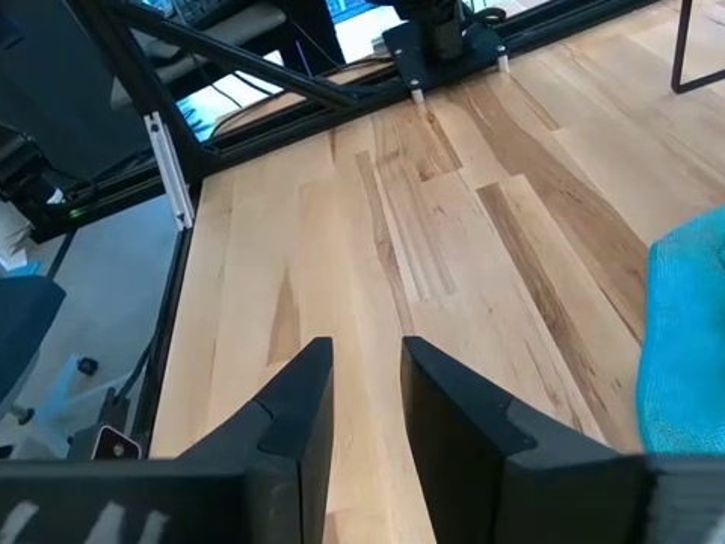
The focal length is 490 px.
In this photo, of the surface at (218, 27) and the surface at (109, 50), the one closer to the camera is the surface at (109, 50).
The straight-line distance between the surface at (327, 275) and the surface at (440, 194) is 138 millimeters.
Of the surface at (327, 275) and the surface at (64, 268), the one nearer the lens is the surface at (327, 275).
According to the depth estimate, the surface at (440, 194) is 486 millimeters from the camera.
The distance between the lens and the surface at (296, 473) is 54 millimeters.
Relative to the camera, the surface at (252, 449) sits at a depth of 58 millimeters.
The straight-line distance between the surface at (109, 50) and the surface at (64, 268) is 2394 millimeters.
